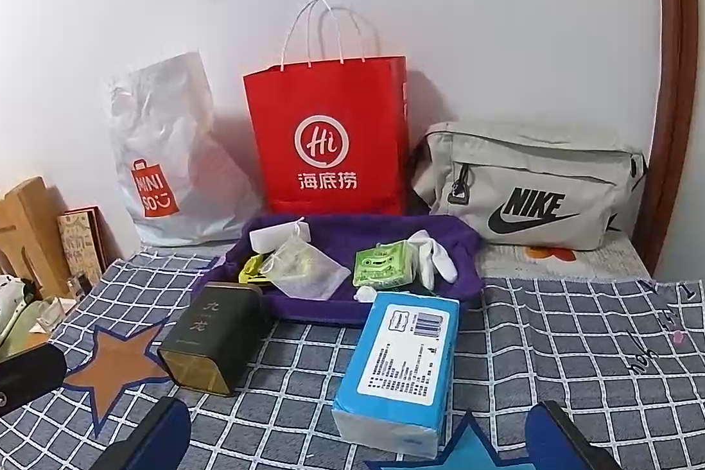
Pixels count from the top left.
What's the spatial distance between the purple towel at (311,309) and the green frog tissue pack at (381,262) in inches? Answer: They're about 4.4 inches apart.
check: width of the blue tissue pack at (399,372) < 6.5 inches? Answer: Yep.
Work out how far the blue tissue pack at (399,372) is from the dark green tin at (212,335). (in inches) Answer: Straight line: 7.5 inches.
